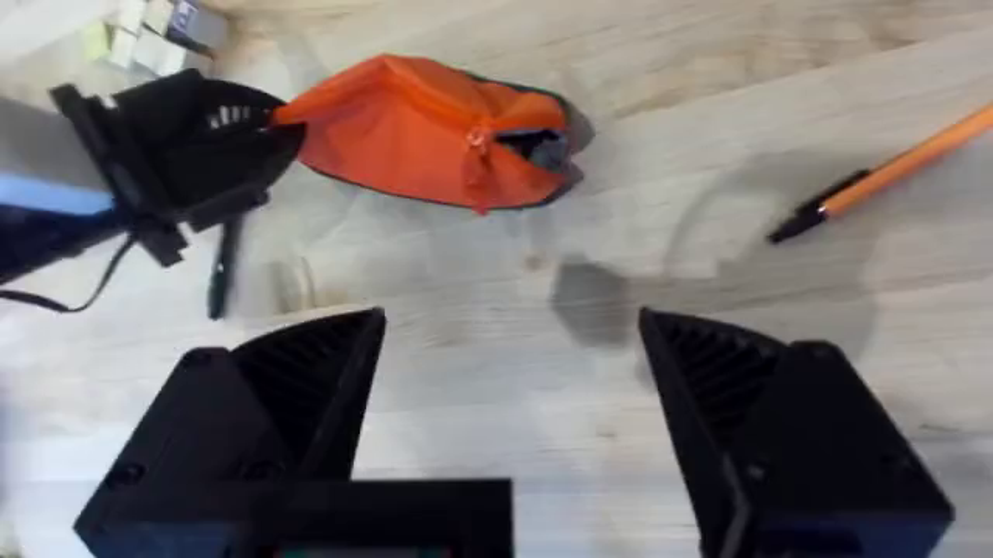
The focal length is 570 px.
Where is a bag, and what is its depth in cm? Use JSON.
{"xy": [419, 132], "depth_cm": 34.4}
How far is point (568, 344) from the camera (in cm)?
40.0
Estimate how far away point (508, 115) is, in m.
0.327
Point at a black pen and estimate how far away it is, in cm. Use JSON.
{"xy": [221, 272], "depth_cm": 50.8}
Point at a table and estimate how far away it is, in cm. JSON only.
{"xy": [512, 357], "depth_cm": 41.5}
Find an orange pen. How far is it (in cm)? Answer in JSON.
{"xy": [885, 171], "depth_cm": 31.9}
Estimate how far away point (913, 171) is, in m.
0.318
